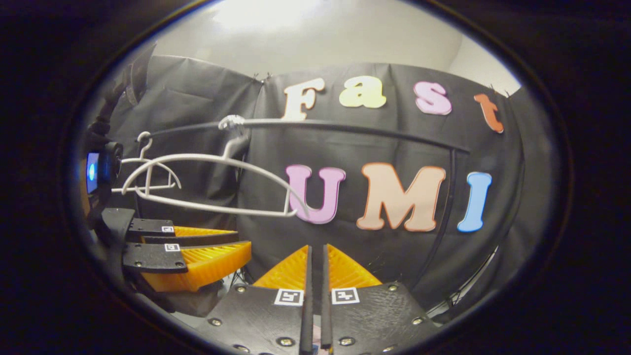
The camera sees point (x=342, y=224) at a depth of 65 cm.
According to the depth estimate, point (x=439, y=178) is 49 cm from the camera.
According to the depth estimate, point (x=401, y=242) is 54 cm from the camera.
